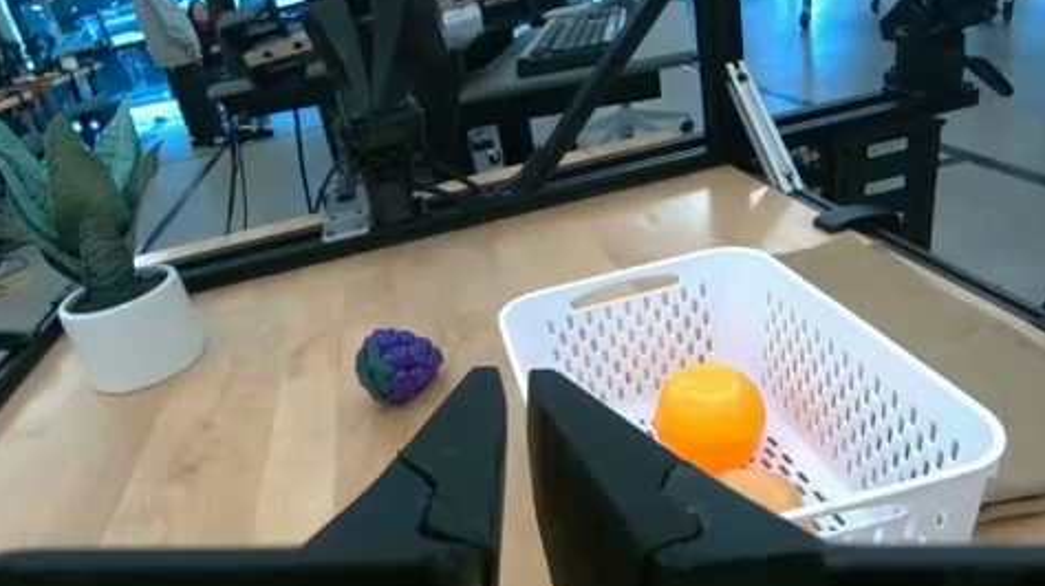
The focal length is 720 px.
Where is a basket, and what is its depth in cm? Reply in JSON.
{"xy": [882, 441], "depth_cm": 29.6}
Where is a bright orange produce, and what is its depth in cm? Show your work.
Pixel: (710, 415)
Opposite edges: (665, 388), (760, 443)
Apparent span = sqrt((760 - 665)^2 + (443 - 388)^2) = 110 px
True span: about 5.1 cm
Depth = focal length * true span / apparent span = 720 * 5.1 / 110 = 33.4 cm
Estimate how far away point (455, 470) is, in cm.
7.2
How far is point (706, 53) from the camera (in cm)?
72.6
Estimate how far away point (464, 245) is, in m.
0.712
